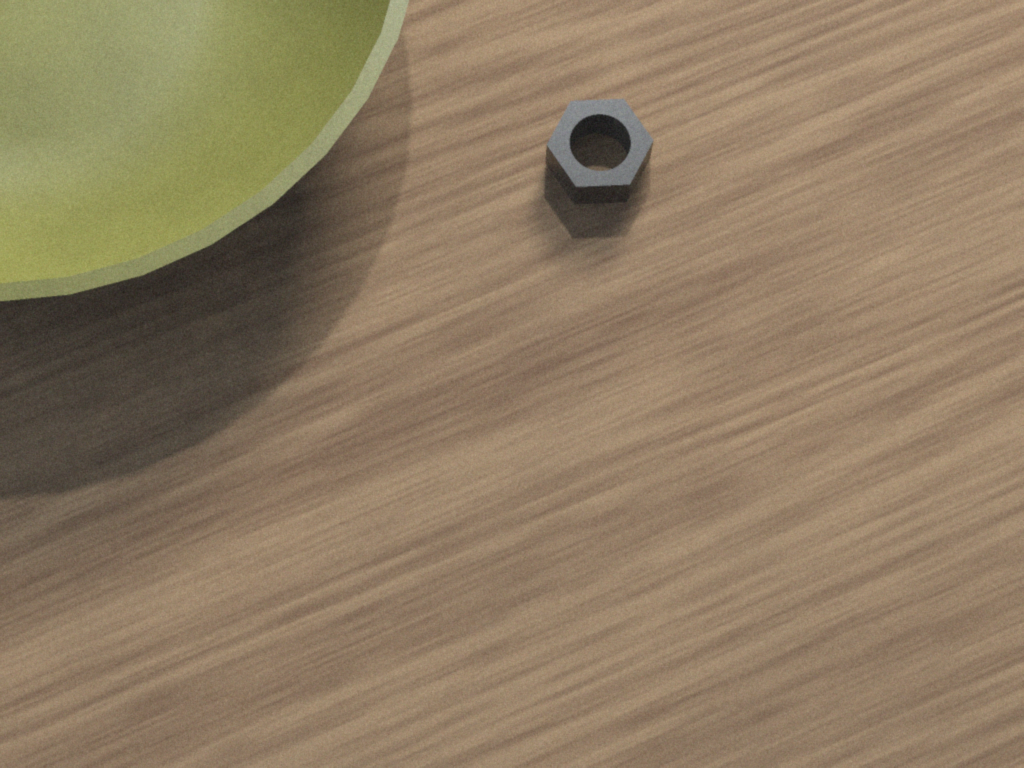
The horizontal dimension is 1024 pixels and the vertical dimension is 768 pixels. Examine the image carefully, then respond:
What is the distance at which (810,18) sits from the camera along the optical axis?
1.341 feet

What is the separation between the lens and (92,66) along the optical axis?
399mm

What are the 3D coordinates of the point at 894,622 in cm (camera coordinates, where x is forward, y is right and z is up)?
(37.6, 6.3, -4.0)

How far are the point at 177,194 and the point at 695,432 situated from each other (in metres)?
0.097

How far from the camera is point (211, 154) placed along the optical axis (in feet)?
1.276

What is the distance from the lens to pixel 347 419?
0.385 meters

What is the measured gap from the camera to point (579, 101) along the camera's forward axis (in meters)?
0.394

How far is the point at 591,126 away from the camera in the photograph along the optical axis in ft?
1.306

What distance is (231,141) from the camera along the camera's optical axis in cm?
38.9

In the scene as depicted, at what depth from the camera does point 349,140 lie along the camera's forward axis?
0.400 meters

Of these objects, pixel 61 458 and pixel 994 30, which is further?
pixel 994 30

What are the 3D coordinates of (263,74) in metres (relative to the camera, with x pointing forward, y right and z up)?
(0.395, -0.043, 0.054)

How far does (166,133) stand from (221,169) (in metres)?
0.017

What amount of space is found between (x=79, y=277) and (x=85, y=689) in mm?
68

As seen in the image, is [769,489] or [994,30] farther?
[994,30]

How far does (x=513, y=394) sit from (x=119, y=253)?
0.070 meters
